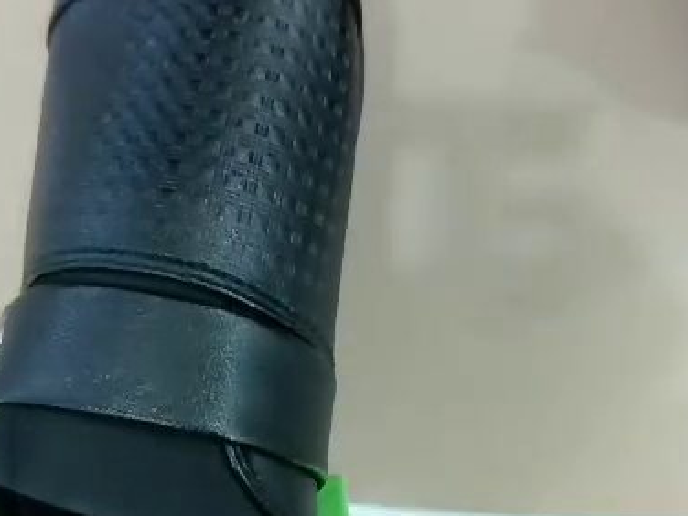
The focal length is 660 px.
1. In this picture, how far from the camera is the spot at column 568, row 502 (m)? Use a full sentence.
The spot at column 568, row 502 sits 0.276 meters from the camera.
2. In this picture, how far from the camera is the spot at column 621, row 295 (m)? Use a full sentence.
The spot at column 621, row 295 sits 0.259 meters from the camera.
3. In this picture, how far from the camera is the spot at column 681, row 150 (m)? Use a full sentence.
The spot at column 681, row 150 sits 0.248 meters from the camera.
4. In this picture, how far from the camera is the spot at column 456, row 397 (m)? Use a full sentence.
The spot at column 456, row 397 sits 0.268 meters from the camera.
5. In this picture, how far from the camera is the spot at column 368, row 72 (m)? Use a full sentence.
The spot at column 368, row 72 sits 0.248 meters from the camera.
6. In this picture, how far from the camera is the spot at column 399, row 136 (m)? Use a full sentence.
The spot at column 399, row 136 sits 0.251 meters from the camera.
